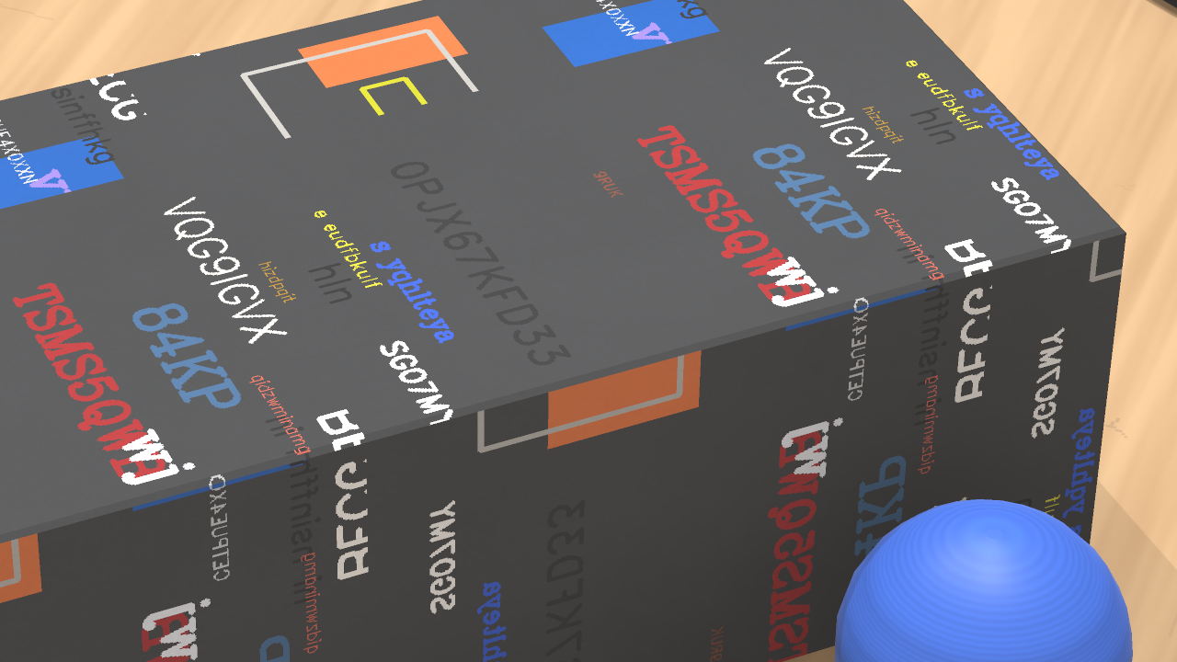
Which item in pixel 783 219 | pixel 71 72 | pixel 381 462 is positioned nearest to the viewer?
pixel 381 462

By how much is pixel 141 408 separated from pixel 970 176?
0.431 feet

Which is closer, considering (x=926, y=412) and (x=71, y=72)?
(x=926, y=412)

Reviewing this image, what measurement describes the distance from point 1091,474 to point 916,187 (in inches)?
2.18

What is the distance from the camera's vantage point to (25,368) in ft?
1.936

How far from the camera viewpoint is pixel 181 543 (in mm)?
576

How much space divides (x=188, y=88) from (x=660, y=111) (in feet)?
0.235

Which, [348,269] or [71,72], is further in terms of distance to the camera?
[71,72]

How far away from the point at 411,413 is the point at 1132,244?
190mm

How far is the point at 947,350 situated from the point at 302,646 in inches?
4.08

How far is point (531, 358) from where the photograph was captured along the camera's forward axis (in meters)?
0.594

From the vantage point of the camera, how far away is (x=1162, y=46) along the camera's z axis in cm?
77.9

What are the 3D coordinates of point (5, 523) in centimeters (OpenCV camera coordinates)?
(-7.7, 2.5, 56.3)

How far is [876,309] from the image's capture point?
608mm

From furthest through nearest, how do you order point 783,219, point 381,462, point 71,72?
point 71,72 > point 783,219 > point 381,462

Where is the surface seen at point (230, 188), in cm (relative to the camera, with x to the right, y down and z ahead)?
(-5.3, -2.1, 62.5)

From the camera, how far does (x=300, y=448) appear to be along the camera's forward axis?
1.894 feet

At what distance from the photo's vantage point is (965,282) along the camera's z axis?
613 mm

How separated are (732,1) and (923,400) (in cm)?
8.1

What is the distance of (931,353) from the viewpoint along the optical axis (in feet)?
2.028

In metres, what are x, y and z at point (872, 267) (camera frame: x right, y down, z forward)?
(0.041, -0.009, 0.612)

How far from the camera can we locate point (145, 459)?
0.575 m
